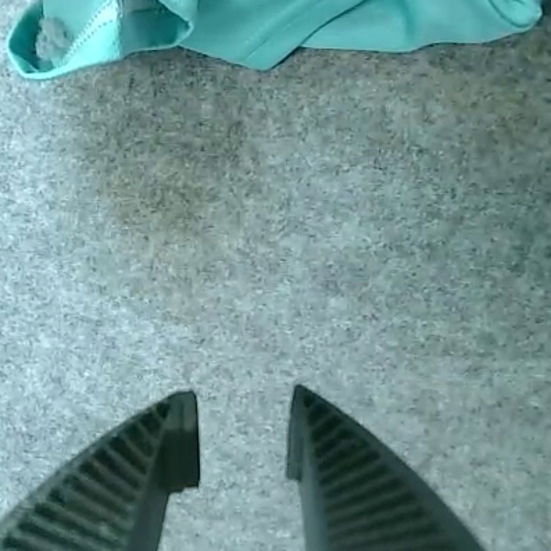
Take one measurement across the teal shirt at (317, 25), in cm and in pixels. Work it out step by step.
Actual span ≈ 17.0 cm
Opposite edges: (14, 25), (533, 25)
Span in the image = 533 - 14 = 519 px
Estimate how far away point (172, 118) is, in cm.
26.3
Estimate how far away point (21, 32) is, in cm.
21.7
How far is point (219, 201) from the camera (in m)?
0.262
